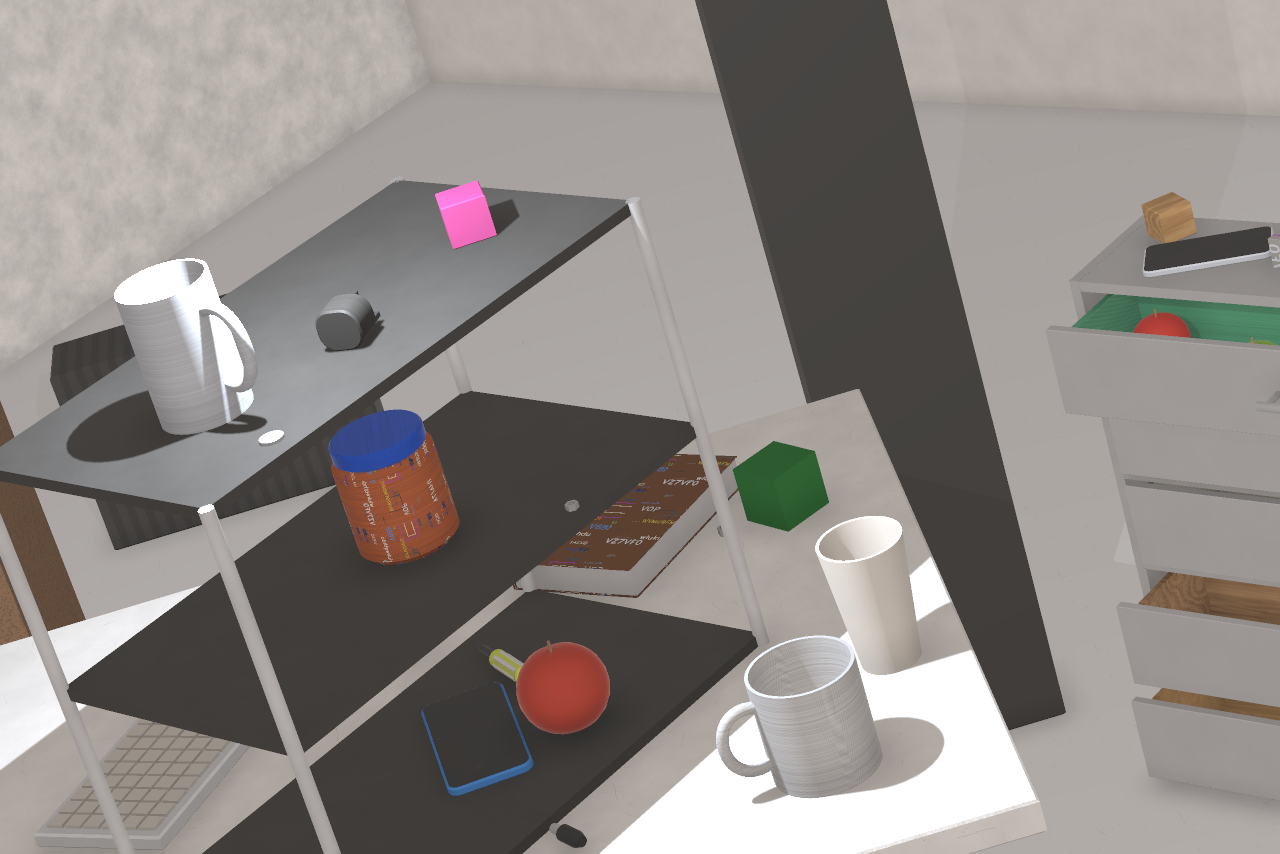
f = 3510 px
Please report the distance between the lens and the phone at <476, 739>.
2.88 metres.
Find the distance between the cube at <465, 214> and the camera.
2.75 metres.
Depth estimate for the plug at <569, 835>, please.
2.72 metres.
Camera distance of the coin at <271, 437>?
2.54 metres.
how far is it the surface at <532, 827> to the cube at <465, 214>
0.48 metres.
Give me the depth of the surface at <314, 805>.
2.57 metres.
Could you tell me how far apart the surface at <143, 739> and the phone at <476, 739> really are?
0.33 metres.
